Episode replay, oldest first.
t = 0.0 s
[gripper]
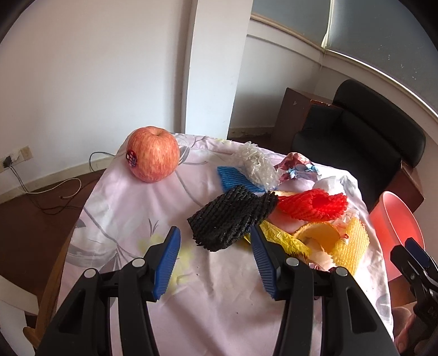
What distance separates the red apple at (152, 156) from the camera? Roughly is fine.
21 cm
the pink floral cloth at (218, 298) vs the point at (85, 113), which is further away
the point at (85, 113)
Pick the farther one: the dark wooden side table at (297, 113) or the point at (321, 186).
the dark wooden side table at (297, 113)
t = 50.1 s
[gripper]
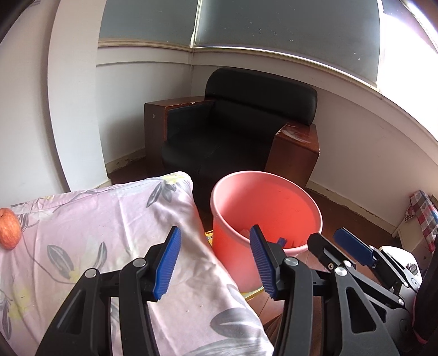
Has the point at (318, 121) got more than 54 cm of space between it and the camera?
yep
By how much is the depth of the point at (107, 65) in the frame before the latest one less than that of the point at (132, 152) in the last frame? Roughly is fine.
74 cm
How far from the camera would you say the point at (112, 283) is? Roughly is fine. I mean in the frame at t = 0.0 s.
6 cm
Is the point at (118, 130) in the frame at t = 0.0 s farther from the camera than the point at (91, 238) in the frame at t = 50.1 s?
yep
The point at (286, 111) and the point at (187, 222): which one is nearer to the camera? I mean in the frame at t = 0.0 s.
the point at (187, 222)
